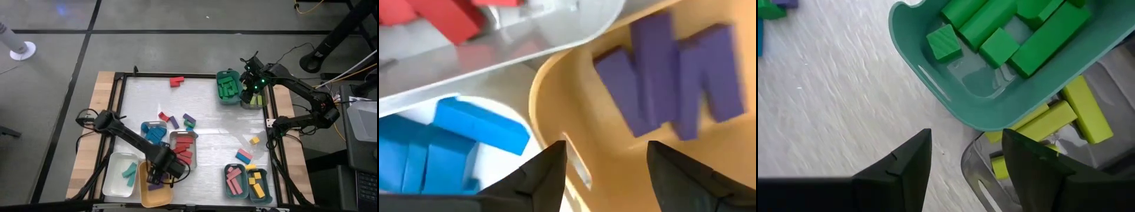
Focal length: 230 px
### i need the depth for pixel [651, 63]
about 16.1 cm

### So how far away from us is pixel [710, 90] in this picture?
about 17.2 cm

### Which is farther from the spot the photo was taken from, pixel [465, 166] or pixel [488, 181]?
pixel [488, 181]

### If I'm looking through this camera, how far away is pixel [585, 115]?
about 19.2 cm

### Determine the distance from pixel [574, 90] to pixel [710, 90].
about 10.6 cm

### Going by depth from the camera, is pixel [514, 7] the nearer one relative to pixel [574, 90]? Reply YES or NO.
YES

